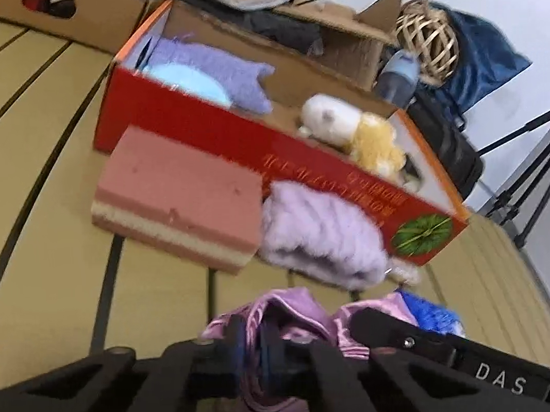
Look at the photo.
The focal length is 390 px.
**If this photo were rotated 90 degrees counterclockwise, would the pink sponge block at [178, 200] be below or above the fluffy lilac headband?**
below

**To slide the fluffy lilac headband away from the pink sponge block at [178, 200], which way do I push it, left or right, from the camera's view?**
right

